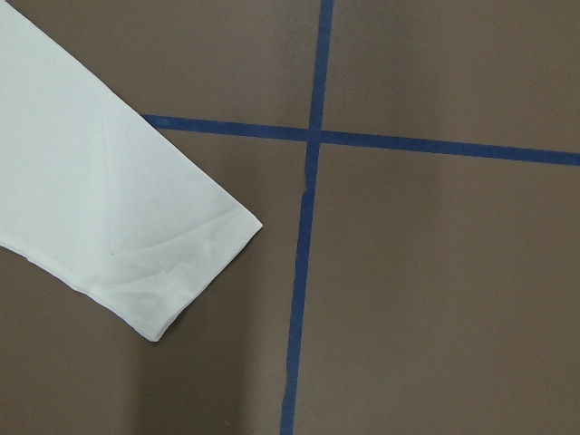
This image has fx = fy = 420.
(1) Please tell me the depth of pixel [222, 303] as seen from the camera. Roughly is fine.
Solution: I'd say 33cm.
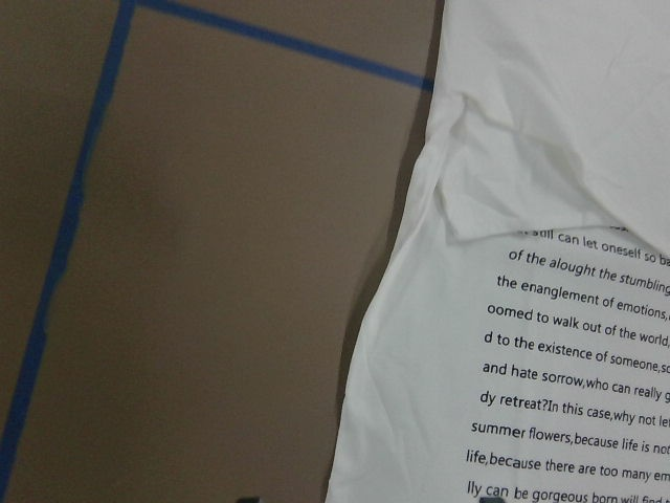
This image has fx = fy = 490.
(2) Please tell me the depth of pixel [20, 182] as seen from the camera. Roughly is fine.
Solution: I'd say 29cm.
